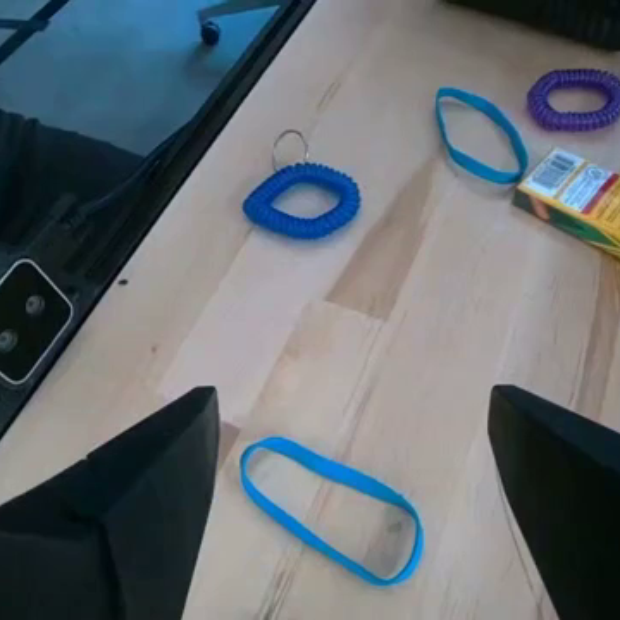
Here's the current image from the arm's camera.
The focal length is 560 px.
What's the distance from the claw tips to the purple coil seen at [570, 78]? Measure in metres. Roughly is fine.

0.29 m

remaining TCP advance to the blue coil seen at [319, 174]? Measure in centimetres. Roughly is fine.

20 cm

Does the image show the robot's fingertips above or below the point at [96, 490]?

above

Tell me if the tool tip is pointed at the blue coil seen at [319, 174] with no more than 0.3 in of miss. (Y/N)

N

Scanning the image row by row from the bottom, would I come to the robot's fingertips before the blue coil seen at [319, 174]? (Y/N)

Y

